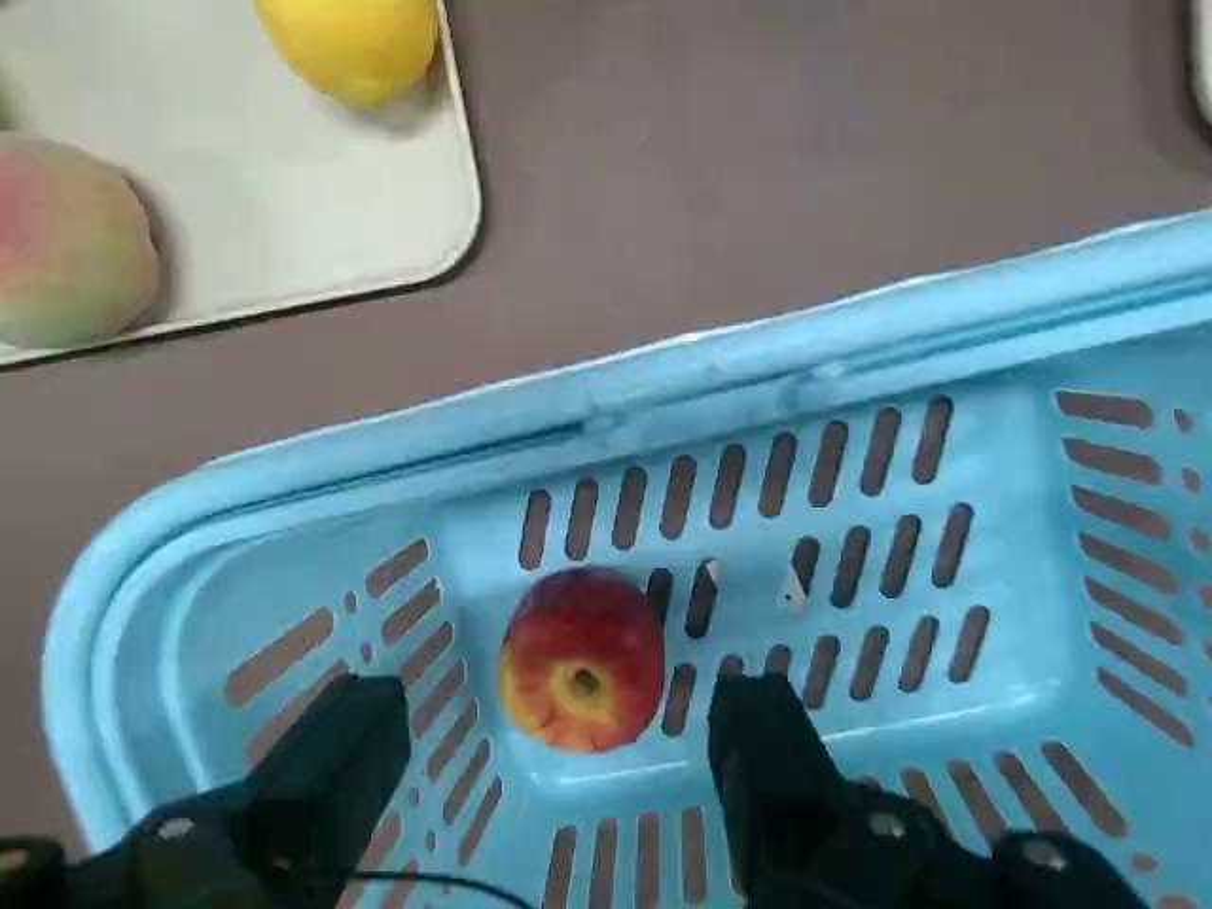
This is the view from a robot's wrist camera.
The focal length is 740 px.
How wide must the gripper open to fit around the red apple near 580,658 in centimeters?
about 6.2cm
